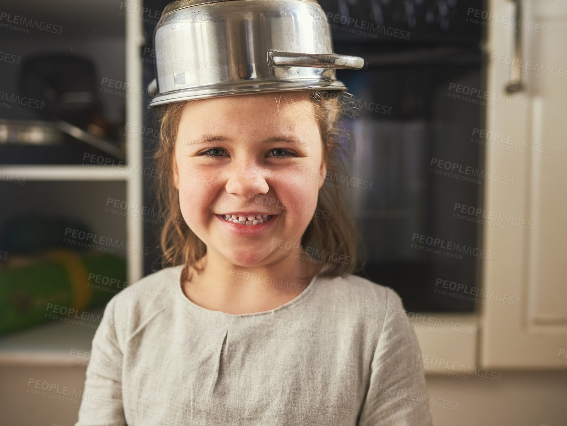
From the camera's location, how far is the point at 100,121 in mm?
1171

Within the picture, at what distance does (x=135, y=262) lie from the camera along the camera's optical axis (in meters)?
1.00

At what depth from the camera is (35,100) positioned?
3.91 ft

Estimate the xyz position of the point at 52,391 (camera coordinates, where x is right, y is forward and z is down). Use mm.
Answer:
(-530, 1118, 409)

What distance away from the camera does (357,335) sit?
1.74 feet

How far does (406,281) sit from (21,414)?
37.1 inches

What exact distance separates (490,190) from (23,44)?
1.20 meters

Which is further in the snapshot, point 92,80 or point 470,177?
point 92,80

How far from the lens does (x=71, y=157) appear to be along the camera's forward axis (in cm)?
108

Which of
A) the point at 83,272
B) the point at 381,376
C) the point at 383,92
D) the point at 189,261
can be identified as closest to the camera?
the point at 381,376

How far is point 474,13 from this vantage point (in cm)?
97

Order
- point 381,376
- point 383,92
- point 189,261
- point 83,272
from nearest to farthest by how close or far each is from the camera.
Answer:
point 381,376 < point 189,261 < point 383,92 < point 83,272

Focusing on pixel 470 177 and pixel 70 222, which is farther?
pixel 70 222

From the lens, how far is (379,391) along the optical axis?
513 millimetres

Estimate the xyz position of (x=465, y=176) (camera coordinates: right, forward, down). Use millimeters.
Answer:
(379, 1002, -77)

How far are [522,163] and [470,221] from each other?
0.52ft

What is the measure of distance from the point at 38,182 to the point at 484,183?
3.72 ft

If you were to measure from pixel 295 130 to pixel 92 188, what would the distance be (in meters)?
1.03

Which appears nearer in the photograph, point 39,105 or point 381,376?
point 381,376

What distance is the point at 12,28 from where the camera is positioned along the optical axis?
1.24 metres

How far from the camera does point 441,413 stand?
1094 millimetres

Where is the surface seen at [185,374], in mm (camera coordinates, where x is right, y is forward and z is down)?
(-106, 528, 176)

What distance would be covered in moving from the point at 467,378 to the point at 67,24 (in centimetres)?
128
